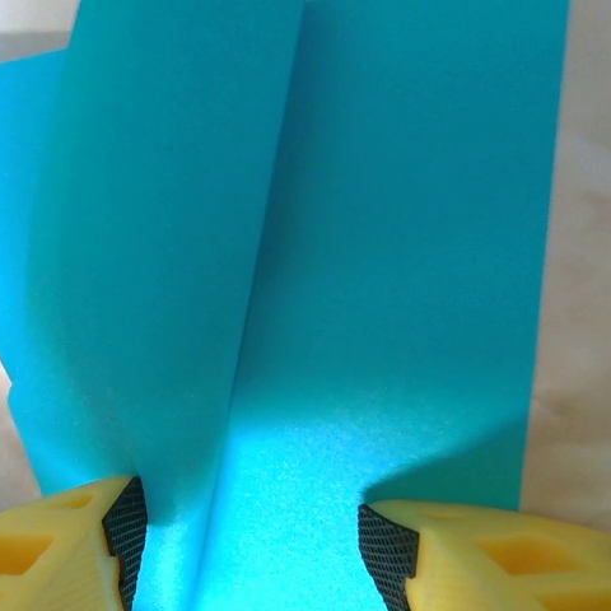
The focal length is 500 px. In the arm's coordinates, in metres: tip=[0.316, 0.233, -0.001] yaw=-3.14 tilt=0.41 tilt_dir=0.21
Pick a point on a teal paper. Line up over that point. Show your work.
Teal paper: pixel (385, 363)
Spot straight below the gripper: (268, 500)
Error right in the picture ≈ 0.017 m
Error up in the picture ≈ 0.037 m
Picture right, in the arm's axes = (cos(yaw), sin(yaw)) = (cos(-3.14), sin(-3.14)) = (-1.000, -0.002)
Picture up, in the arm's axes = (-sin(yaw), cos(yaw)) = (0.002, -1.000)
Move = error right × picture right + error up × picture up = 0.017 × (-1.000, -0.002) + 0.037 × (0.002, -1.000) = (-0.017, -0.037) m
Goal = tip + move = (0.316, 0.233) + (-0.017, -0.037) = (0.299, 0.196) m
Distance to move = √((-0.017)² + (-0.037)²) = 0.041 m
Lined up already (within 0.02 m)? 0.041 ≥ 0.02, so no
